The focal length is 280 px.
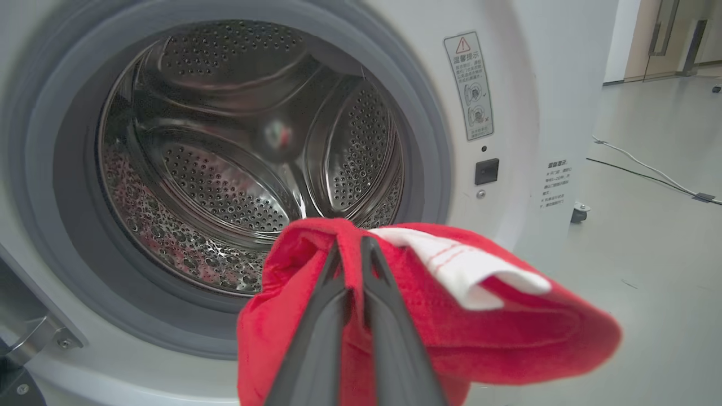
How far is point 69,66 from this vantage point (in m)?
0.142

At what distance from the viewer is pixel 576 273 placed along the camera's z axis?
0.712 m

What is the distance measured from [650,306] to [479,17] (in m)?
0.798

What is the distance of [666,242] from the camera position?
750 mm

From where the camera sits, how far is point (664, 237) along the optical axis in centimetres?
77.0

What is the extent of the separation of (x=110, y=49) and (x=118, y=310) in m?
0.198

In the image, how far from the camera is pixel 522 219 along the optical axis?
0.243 metres

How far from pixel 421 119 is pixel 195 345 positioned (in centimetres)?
28.5

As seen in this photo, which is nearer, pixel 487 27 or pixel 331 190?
pixel 487 27

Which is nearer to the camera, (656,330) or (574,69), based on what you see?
(574,69)

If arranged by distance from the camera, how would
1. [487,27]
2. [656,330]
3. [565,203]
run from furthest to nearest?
[656,330] → [565,203] → [487,27]

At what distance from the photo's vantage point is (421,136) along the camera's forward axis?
0.200 metres

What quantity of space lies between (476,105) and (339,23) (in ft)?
0.354

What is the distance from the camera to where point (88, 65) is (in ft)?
0.480

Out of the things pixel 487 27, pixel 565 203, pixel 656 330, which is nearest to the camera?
pixel 487 27

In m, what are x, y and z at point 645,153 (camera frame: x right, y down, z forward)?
(1.330, -0.302, 1.232)

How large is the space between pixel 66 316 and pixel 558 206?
1.405 feet

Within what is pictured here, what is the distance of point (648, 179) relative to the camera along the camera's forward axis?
1.041 meters

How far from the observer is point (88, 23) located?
0.450ft

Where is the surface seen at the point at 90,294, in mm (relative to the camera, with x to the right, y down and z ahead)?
(-215, 61, 210)

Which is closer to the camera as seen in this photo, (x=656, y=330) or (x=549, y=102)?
(x=549, y=102)

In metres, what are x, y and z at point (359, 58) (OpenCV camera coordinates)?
(-0.001, -0.105, 0.181)

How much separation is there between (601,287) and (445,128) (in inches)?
29.31
